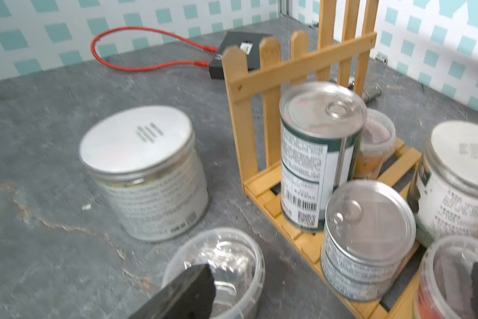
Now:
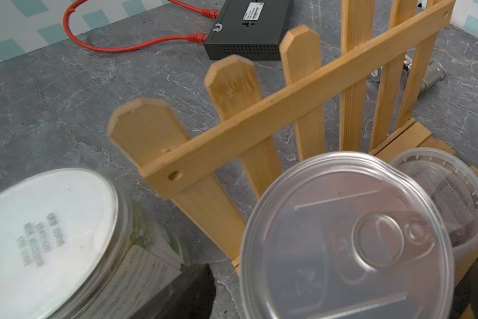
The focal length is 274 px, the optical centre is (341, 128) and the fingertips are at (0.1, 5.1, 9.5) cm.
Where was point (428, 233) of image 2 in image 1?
[357, 107]
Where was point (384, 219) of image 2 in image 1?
[339, 103]
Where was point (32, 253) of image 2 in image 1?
[146, 137]
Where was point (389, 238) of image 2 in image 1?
[341, 108]
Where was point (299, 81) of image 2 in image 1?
[298, 58]
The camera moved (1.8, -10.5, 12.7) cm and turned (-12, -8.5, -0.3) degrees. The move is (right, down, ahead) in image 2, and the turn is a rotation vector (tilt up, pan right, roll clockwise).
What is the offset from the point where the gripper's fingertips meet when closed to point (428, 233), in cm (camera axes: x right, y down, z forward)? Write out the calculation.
Same point in image 1: (357, 107)
Lens distortion: small
With the camera's turn undone = (357, 107) rotated by (12, 8.5, 0.3) degrees = (400, 46)
Disparity in y = 46 - 233 = -187 px
Pixels from centre = 46 - 128 = -82 px
Depth = (focal length * move down - pixels from centre * move ahead) / disparity = (274 * (-10.5) - (-82) * 12.7) / (-187) = (-2877 - (-1041.4)) / (-187) = -1835.6 / (-187) = 9.8 cm
Right of the camera ≈ 3.1 cm
Down from the camera ≈ 3.5 cm
From the fingertips = (right, down, depth) - fingertips = (3.1, 3.5, 9.8) - (0.1, 5.1, 9.5) = (3.0, -1.6, 0.3) cm
Between the fingers? maybe
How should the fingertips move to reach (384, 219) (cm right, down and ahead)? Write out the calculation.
Same point in image 1: (339, 103)
Lens distortion: small
With the camera's turn undone = (339, 103) rotated by (12, 8.5, 0.3) degrees = (381, 43)
Disparity in y = 43 - 219 = -176 px
Pixels from centre = 43 - 128 = -85 px
Depth = (focal length * move down - pixels from centre * move ahead) / disparity = (274 * (-10.5) - (-85) * 12.7) / (-176) = (-2877 - (-1079.5)) / (-176) = -1797.5 / (-176) = 10.2 cm
Right of the camera ≈ 1.6 cm
Down from the camera ≈ 3.1 cm
From the fingertips = (right, down, depth) - fingertips = (1.6, 3.1, 10.2) - (0.1, 5.1, 9.5) = (1.5, -2.0, 0.7) cm
Between the fingers? maybe
